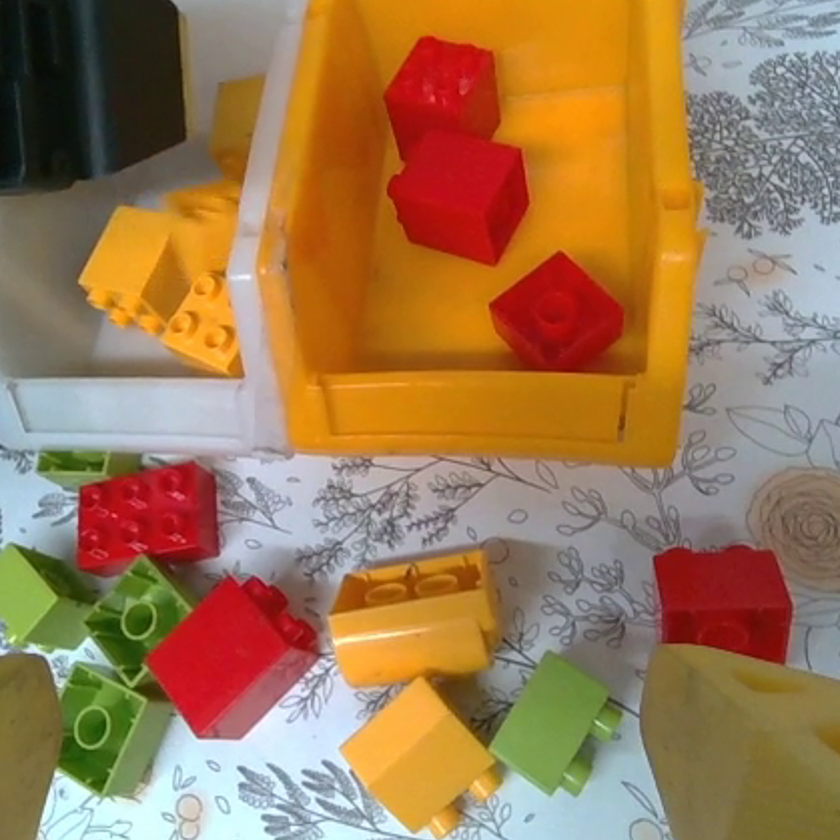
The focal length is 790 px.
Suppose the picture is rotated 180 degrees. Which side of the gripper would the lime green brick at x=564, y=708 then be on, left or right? left
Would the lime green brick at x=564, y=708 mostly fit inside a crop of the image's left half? no
